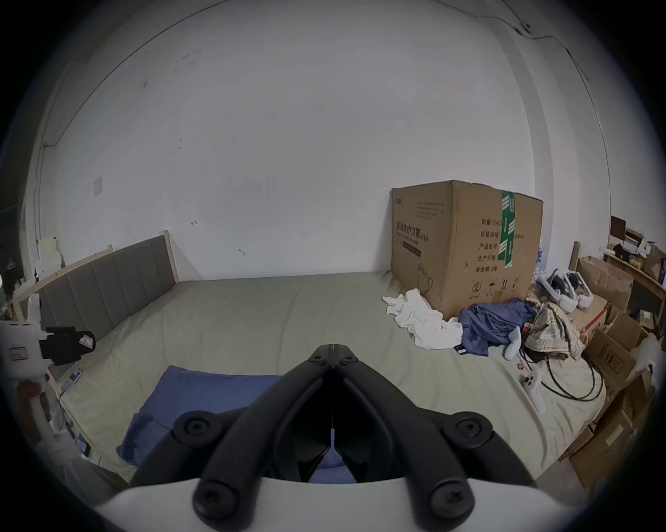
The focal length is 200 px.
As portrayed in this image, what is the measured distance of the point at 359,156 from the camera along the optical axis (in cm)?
100.4

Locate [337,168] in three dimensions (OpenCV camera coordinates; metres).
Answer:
(0.026, -0.556, 1.024)

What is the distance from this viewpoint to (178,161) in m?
0.934

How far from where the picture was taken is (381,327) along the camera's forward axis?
0.646m

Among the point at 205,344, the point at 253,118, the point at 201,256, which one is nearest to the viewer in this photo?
the point at 205,344

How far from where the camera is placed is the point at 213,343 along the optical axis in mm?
561

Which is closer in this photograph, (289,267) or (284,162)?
(284,162)

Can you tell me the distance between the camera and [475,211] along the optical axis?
49.9 cm

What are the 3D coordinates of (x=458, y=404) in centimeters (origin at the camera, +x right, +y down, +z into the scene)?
(28.8, 31.7, 31.9)

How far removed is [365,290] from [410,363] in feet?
1.624

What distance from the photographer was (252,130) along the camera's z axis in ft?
3.029

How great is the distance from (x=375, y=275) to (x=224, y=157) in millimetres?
1169

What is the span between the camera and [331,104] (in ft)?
2.928

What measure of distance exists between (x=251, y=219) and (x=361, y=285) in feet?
2.447

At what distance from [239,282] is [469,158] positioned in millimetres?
1698

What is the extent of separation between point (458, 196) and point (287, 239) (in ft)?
3.012

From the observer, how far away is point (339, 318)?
0.721m

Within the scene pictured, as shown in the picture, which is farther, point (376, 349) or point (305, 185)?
point (305, 185)

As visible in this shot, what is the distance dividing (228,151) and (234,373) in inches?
46.08

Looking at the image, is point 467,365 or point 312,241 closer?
point 467,365

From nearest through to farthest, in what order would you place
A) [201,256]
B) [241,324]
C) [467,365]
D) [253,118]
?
[467,365], [241,324], [253,118], [201,256]

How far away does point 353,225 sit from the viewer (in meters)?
1.132

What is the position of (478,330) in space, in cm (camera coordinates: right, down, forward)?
(47.0, 20.5, 50.3)
